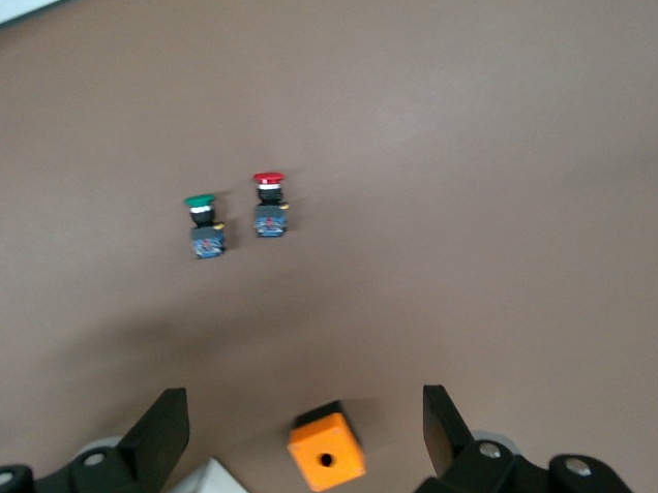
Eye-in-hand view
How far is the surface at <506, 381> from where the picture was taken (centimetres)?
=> ~55.2 cm
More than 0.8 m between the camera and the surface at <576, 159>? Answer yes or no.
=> no
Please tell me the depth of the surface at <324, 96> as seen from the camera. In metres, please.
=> ~0.490 m
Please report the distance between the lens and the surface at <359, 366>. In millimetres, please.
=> ~558 mm
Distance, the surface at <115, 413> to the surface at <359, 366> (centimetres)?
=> ~37.1 cm
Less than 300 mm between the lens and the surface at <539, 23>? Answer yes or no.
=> no
